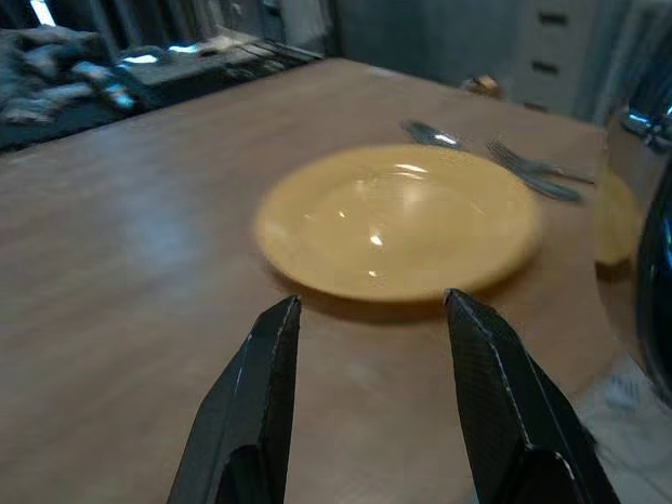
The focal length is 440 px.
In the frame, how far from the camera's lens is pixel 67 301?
1.080ft

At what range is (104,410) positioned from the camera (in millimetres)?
243

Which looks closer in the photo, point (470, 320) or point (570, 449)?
point (570, 449)

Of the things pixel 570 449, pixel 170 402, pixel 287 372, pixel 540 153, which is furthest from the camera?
pixel 540 153

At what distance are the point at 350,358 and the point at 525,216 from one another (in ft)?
0.506

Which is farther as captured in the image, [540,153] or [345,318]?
[540,153]

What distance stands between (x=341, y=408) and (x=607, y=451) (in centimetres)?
11.6

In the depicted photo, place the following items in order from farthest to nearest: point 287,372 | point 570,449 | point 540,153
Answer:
point 540,153 → point 287,372 → point 570,449

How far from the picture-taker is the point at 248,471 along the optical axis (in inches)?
2.54

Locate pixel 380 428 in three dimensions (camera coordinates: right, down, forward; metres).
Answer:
(0.021, 0.084, 0.209)

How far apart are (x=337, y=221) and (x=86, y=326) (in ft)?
0.621

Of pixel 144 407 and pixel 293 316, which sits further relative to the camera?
pixel 144 407

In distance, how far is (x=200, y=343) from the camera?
0.895 ft

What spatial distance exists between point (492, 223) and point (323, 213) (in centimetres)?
12.3

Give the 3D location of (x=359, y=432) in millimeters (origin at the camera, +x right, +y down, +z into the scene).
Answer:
(11, 86, 209)

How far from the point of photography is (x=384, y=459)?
7.75 inches

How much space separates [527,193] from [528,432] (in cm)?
28.3

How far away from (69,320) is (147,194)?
0.601 ft

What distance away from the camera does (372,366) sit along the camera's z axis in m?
0.238

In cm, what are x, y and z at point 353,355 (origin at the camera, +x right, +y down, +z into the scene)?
(1.0, 5.8, 24.6)

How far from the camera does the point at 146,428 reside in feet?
0.756

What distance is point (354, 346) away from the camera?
250 millimetres

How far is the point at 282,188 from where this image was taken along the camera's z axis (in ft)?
1.225
